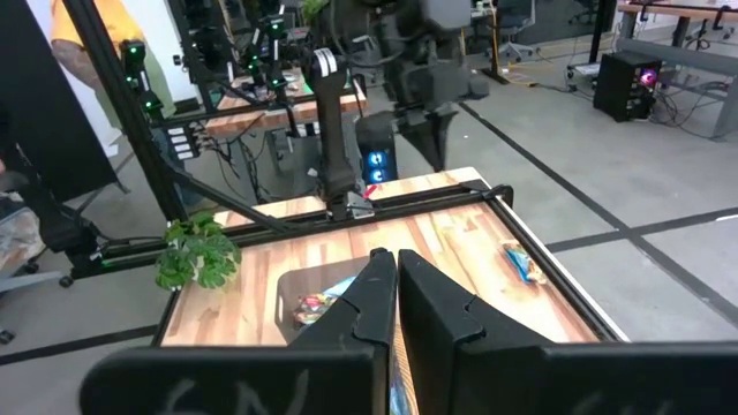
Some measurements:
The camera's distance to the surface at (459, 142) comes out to 3.27 m.
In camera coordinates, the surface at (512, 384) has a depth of 0.04 m.
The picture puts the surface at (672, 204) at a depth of 2.17 m.
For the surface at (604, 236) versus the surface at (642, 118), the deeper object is the surface at (642, 118).
